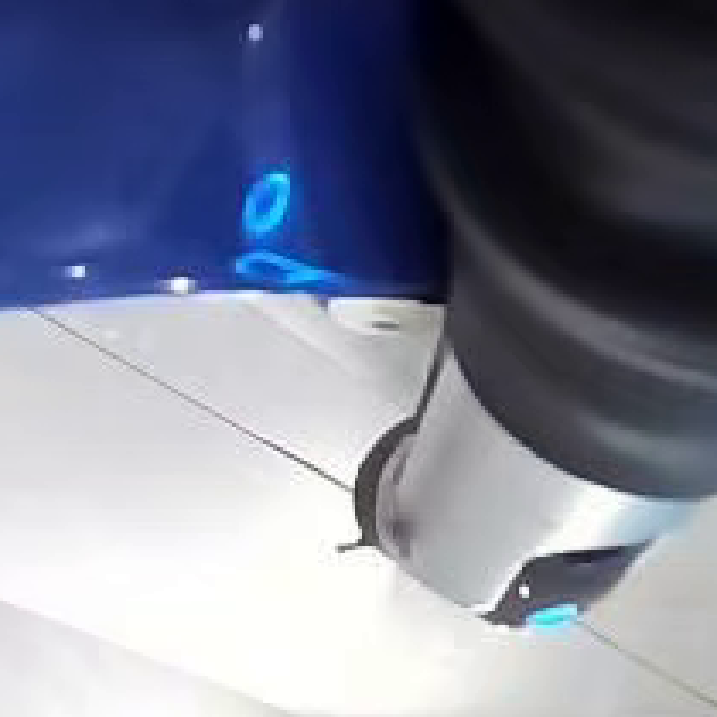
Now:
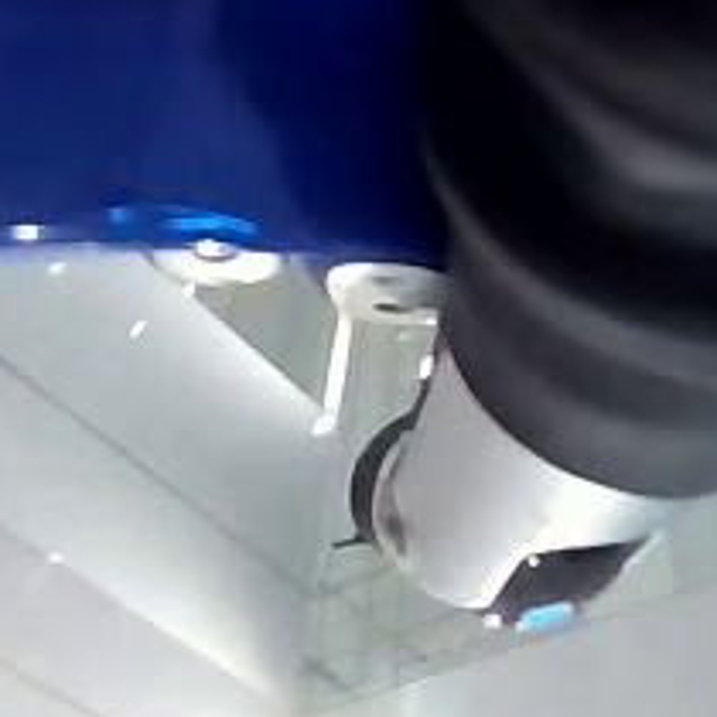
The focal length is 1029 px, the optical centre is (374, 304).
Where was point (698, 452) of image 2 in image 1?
on the gripper
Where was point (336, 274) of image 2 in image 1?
moved
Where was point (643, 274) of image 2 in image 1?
on the gripper
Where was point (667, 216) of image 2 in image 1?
on the gripper
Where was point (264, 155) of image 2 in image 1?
moved
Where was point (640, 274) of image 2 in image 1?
on the gripper
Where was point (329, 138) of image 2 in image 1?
moved
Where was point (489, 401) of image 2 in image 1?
on the gripper
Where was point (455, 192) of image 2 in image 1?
on the gripper
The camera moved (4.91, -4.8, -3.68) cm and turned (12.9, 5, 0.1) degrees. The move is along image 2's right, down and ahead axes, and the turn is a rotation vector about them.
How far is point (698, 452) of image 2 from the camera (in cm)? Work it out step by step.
In image 1: it moves with the camera, so can't triangulate
Estimated depth ≈ 7.3 cm
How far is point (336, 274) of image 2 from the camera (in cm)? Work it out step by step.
In image 1: it moved, so can't triangulate
Estimated depth ≈ 7.8 cm
